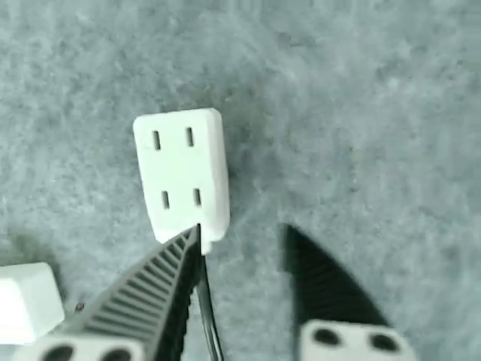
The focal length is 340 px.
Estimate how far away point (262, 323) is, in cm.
14.9
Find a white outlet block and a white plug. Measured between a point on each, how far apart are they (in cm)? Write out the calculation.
White outlet block: at (31, 304), depth ≈ 14.7 cm
White plug: at (181, 150), depth ≈ 12.8 cm
Gap across the image ≈ 9.3 cm
Depth gap = 14.7 − 12.8 = 1.9 cm
Distance = √(gap across the image² + depth gap²) = √(9.3² + 1.9²) = 9.5 cm
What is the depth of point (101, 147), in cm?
14.3
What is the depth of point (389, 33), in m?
0.12
